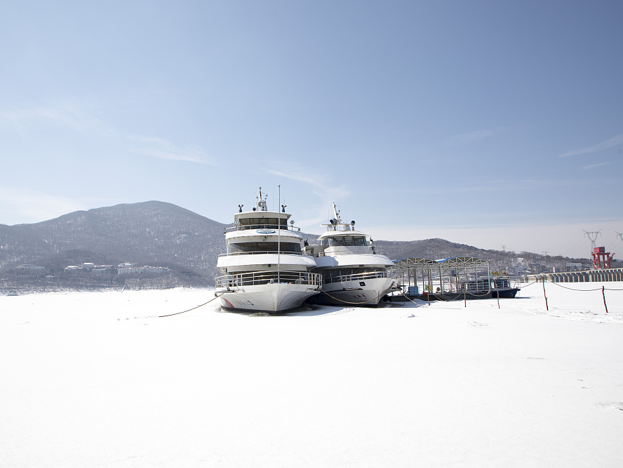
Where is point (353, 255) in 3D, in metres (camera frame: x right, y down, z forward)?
(3.44, 1.74, 28.41)

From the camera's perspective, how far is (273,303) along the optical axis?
2227 cm

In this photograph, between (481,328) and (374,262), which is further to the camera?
(374,262)

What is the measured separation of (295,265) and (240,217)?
7.39 meters

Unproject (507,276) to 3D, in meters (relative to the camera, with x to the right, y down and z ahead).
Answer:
(21.34, 4.61, 38.74)

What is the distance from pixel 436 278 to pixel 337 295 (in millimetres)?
21510

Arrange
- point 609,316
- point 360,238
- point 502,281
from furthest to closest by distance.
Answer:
point 502,281, point 360,238, point 609,316

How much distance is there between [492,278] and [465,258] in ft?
15.8

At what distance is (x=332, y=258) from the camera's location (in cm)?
2876

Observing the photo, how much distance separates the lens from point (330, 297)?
28.9 m

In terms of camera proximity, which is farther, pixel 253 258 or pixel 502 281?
pixel 502 281

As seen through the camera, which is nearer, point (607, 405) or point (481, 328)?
point (607, 405)

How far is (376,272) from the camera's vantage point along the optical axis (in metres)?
27.7

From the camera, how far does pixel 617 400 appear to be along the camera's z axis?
21.4ft

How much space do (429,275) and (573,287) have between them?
4862 cm

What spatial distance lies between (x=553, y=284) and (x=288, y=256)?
78545 mm

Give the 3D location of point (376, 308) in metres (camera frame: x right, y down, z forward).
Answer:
(4.80, 5.56, 25.95)

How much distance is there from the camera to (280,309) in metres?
22.7

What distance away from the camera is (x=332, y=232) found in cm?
3040

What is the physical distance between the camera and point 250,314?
938 inches

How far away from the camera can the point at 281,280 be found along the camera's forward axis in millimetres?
24192

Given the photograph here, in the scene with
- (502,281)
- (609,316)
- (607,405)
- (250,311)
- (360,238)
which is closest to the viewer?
(607,405)

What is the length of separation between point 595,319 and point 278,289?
54.4 ft
